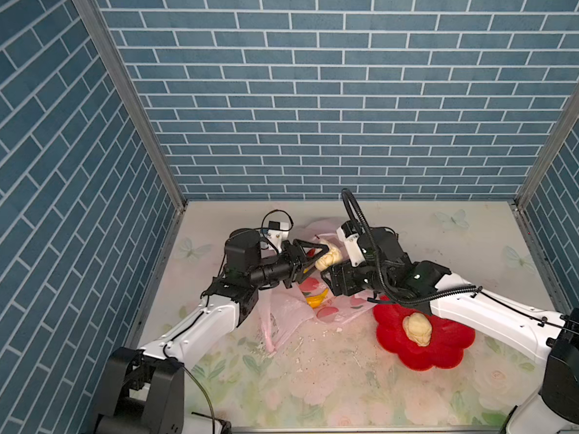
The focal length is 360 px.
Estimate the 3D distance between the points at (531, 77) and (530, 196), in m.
0.442
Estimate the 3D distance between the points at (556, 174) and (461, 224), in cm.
31.3
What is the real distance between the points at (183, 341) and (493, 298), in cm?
44.8
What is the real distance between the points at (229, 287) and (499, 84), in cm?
85.7
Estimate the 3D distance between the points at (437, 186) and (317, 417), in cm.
81.0
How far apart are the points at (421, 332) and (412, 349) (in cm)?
5.5
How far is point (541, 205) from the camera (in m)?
1.178
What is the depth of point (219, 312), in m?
0.582
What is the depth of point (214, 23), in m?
0.834
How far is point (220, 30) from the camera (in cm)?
84.9
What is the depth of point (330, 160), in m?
1.144
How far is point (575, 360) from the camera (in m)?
0.434
